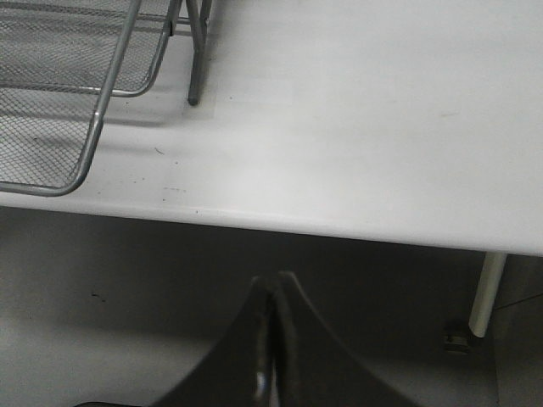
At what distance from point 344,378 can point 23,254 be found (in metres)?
1.266

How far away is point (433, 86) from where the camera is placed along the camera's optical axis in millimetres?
410

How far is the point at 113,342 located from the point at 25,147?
774 millimetres

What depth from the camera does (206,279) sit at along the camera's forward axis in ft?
3.537

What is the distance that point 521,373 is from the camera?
2.722ft

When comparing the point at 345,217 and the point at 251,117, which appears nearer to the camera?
the point at 345,217

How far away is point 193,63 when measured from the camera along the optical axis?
1.355ft

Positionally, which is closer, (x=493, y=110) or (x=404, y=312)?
(x=493, y=110)

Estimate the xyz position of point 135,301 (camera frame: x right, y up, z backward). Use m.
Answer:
(-0.339, -0.273, -1.066)

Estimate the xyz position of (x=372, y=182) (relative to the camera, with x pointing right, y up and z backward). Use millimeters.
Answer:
(91, 10, -370)

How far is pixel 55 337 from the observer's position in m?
1.040

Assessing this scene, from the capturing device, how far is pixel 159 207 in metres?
0.364

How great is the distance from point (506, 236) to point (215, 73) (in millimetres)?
303

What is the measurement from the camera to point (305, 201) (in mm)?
364

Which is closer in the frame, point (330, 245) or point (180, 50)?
point (180, 50)

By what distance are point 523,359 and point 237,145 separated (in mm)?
774

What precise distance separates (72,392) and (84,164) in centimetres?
93.2

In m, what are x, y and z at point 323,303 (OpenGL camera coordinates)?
(0.136, -0.273, -1.038)

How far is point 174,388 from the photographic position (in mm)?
65

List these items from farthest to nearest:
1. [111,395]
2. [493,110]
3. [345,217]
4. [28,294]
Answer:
1. [28,294]
2. [111,395]
3. [493,110]
4. [345,217]

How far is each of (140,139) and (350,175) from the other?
0.645ft

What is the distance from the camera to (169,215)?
36.3 cm

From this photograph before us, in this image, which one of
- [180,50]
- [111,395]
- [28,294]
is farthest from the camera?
[28,294]
